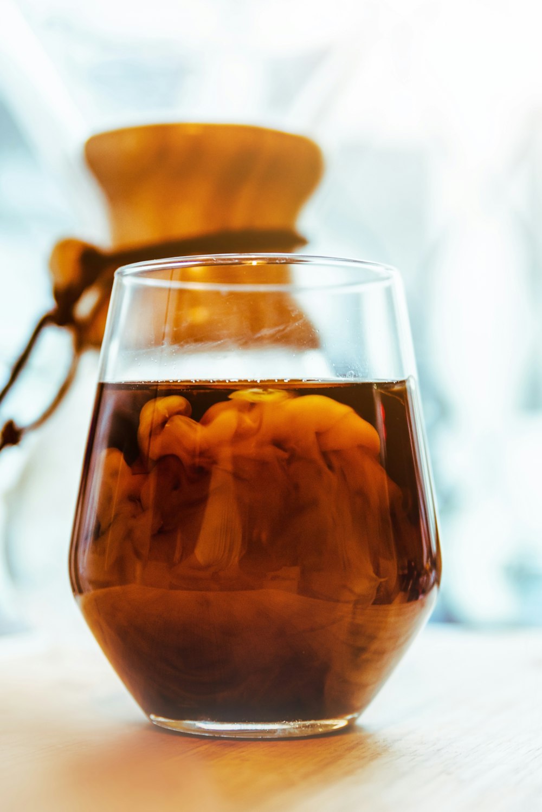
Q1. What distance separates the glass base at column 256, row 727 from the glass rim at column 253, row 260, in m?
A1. Roughly 0.108 m in a straight line.

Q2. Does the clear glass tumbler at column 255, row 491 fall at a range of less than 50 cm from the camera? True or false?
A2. True.

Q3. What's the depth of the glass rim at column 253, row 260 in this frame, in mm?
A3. Depth: 318 mm.

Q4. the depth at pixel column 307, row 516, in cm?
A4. About 30.2 cm from the camera.

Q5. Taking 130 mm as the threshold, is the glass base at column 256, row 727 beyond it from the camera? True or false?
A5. True.

